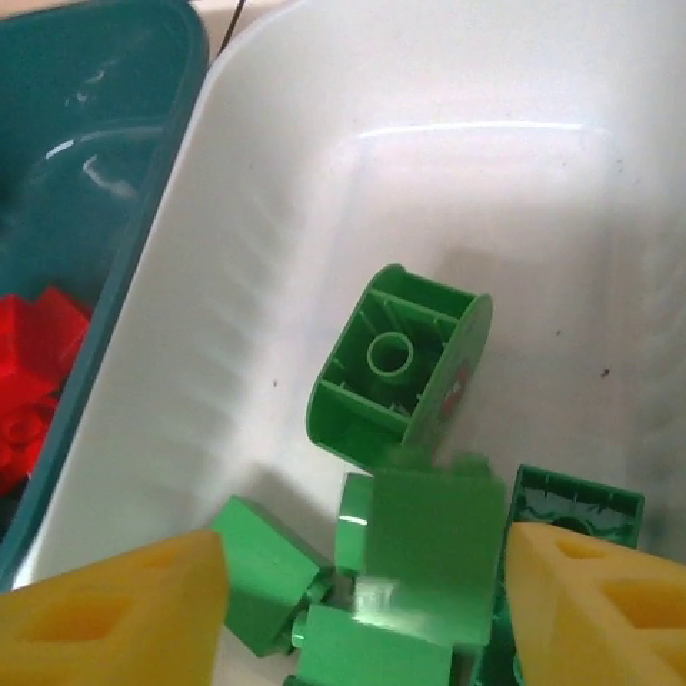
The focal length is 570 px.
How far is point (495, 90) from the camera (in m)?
0.20
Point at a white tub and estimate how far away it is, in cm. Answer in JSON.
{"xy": [553, 156], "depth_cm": 20.9}
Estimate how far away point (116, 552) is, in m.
0.16
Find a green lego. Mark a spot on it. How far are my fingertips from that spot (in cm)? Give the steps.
Where the fingertips would meet: at (363, 557), depth: about 9.3 cm
Green lego: at (398, 372), depth: about 15.1 cm
Forward = object depth - fingertip depth = 15.1 - 9.3 = 5.8 cm
Right of the fingertips: about 1.0 cm
Down from the fingertips: about -2.8 cm
Total distance = sqrt(forward^2 + right^2 + down^2) = sqrt(5.8^2 + 1.0^2 + (-2.8)^2) = 6.5 cm
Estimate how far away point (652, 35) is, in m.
0.16
